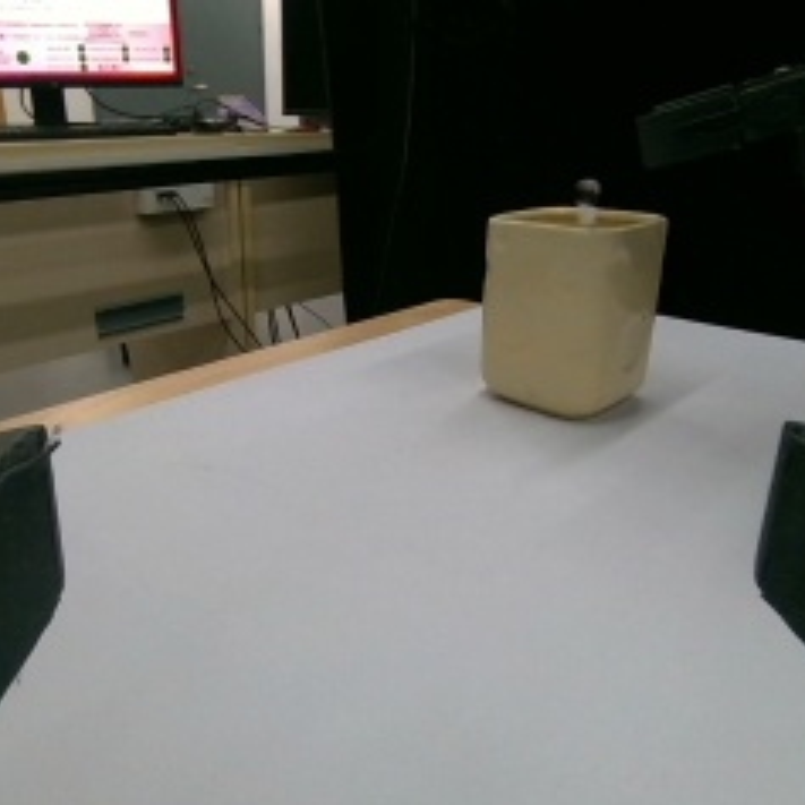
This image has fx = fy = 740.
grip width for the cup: 9.6 centimeters
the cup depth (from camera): 38.9 centimeters
